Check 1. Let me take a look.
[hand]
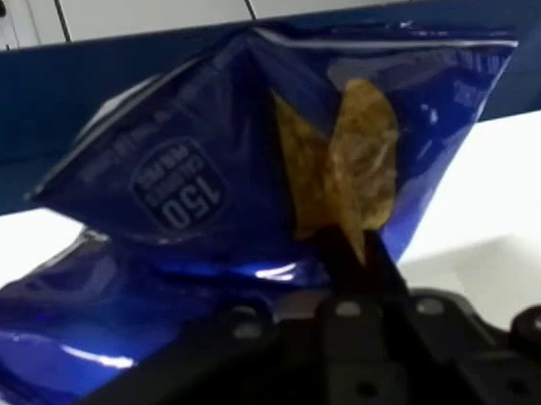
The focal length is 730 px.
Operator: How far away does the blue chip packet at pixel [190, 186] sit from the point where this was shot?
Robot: Approx. 5.7in.
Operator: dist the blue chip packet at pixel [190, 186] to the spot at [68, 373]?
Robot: Approx. 1.7in.
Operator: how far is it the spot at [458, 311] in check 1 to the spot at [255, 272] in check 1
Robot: Approx. 1.7in.
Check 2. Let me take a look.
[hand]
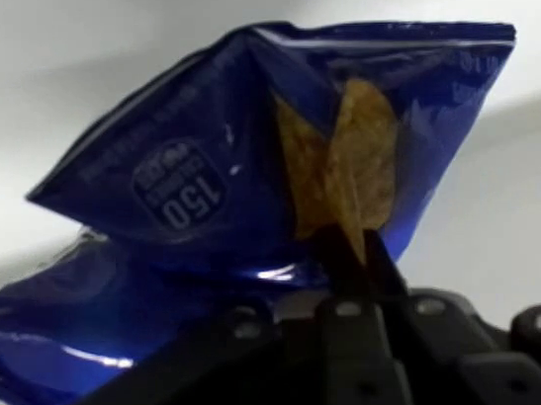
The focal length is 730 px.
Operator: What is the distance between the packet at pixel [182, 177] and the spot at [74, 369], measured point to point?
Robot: Approx. 1.7in.
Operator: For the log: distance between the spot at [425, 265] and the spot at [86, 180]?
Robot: Approx. 15.7in.
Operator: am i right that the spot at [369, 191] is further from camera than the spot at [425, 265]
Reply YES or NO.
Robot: NO.
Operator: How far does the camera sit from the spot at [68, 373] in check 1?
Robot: Approx. 5.5in.
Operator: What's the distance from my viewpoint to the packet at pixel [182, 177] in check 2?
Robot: Approx. 5.5in.
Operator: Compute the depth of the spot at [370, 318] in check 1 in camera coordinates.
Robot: Approx. 5.0in.
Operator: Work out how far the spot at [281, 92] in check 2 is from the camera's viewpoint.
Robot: Approx. 5.6in.
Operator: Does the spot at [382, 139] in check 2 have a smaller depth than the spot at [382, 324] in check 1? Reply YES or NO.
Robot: NO.
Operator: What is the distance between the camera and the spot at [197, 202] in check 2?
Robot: Approx. 5.6in.
